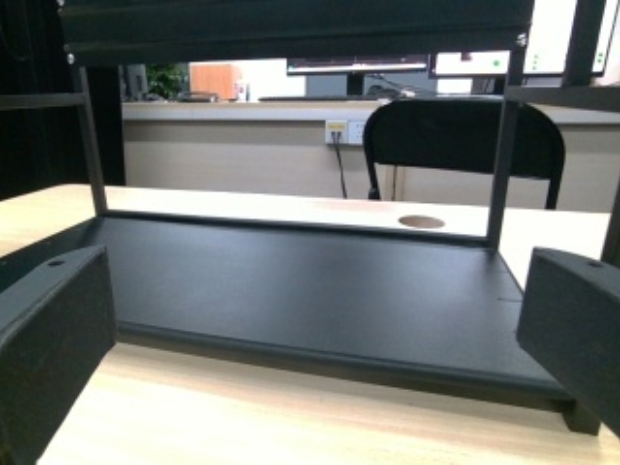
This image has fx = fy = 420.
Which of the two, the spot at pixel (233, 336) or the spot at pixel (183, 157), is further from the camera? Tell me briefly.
The spot at pixel (183, 157), it's more distant.
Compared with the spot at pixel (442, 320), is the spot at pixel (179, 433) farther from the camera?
No.
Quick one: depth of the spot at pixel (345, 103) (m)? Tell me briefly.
1.552 m or so.
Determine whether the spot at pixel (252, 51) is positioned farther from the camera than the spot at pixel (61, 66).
No.
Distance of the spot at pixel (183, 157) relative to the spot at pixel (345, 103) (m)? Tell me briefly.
Looks like 0.704 m.
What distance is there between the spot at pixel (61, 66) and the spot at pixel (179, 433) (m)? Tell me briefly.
1.576 m or so.
